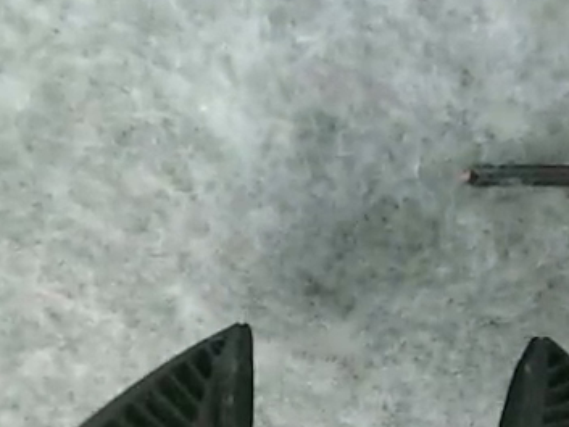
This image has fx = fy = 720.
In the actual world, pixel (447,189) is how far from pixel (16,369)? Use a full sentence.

The segment joining pixel (447,189) and pixel (16,369) has a length of 8.8 centimetres.

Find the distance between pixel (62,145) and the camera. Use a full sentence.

Pixel (62,145) lies at roughly 13.2 centimetres from the camera.

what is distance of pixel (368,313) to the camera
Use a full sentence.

The z-distance from the camera to pixel (368,313) is 13.8 centimetres.

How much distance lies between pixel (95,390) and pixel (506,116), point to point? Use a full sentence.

The real-world distance between pixel (95,390) and pixel (506,116) is approximately 9.3 centimetres.

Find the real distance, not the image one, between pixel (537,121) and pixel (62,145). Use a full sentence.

The distance separating pixel (537,121) and pixel (62,145) is roughly 8.5 centimetres.

